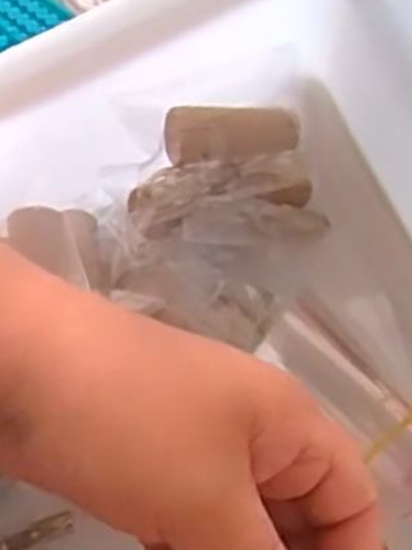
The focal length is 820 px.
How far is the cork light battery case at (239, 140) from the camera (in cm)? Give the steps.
Edges: (163, 138), (297, 120)
Actual span ≈ 5.1 cm
Apparent span = sqrt((297 - 163)^2 + (138 - 120)^2) = 135 px
Depth = focal length * actual span / apparent span = 820 * 5.1 / 135 = 31.0 cm
